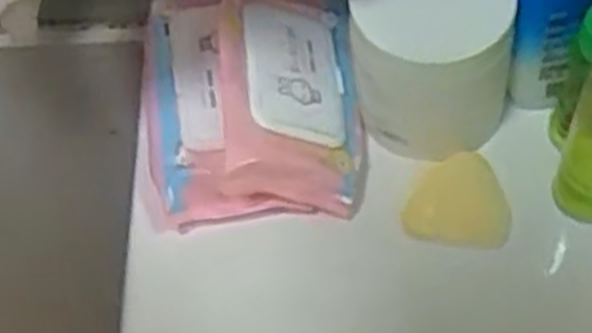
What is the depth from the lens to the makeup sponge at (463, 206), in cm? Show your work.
Edge pixels: (400, 212), (511, 212)
Actual size across the line of sight ≈ 6.5 cm
Apparent size = 511 − 400 = 111 px
Focal length ≈ 980 px
Depth = focal length × actual size / apparent size = 980 × 6.5 / 111 = 57.4 cm
